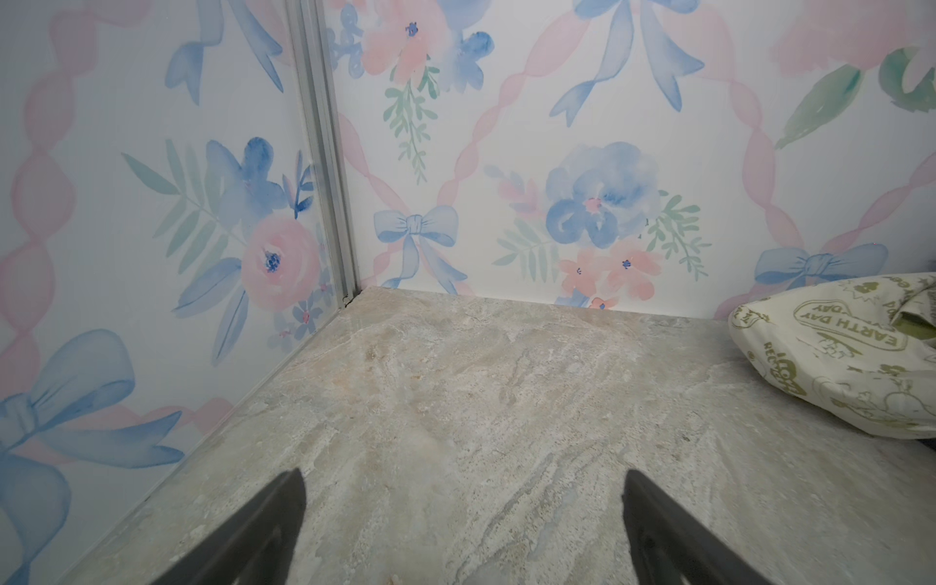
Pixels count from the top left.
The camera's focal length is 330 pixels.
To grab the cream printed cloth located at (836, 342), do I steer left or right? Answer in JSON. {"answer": "right"}
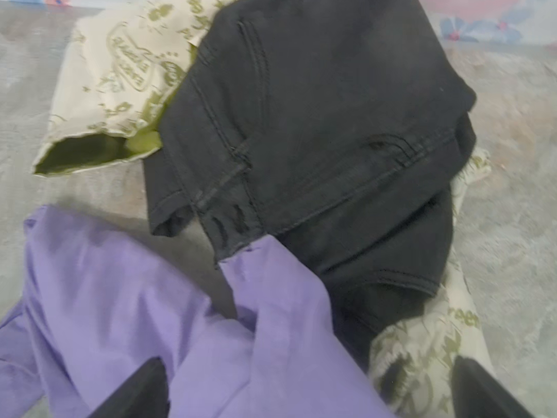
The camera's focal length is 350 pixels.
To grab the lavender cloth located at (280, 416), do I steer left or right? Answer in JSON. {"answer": "left"}
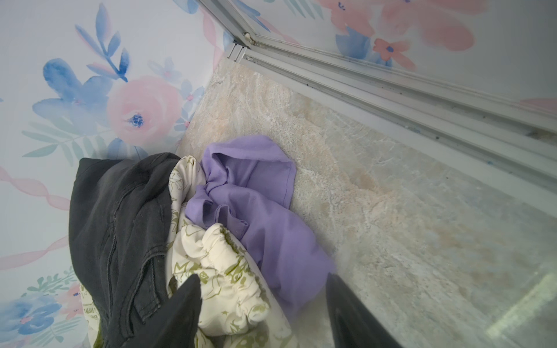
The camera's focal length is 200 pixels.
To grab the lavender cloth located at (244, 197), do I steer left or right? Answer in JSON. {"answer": "left"}
